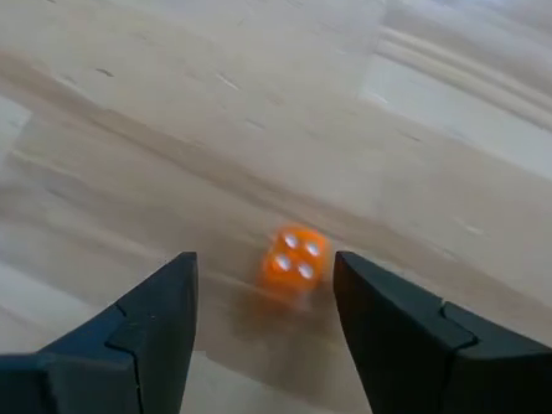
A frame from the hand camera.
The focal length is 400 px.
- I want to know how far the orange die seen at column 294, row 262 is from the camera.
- The orange die seen at column 294, row 262 has a depth from the camera of 11.2 cm.
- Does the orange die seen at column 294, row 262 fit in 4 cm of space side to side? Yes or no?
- yes
